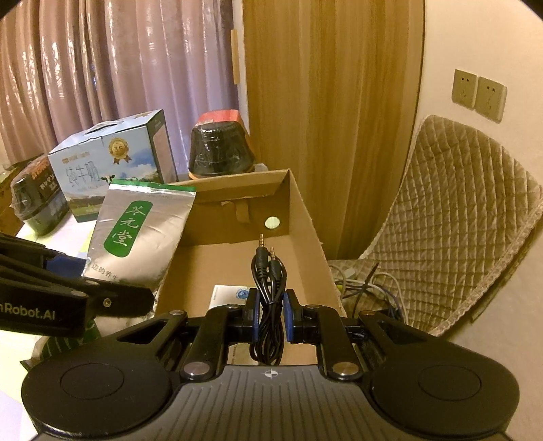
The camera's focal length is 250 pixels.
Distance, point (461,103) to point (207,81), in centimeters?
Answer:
about 120.0cm
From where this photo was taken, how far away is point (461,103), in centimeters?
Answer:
about 43.6cm
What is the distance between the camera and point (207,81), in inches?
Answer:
about 45.7in
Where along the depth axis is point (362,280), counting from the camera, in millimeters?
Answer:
about 728mm
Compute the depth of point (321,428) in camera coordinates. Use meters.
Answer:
about 0.038m
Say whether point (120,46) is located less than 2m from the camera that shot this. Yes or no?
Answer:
yes
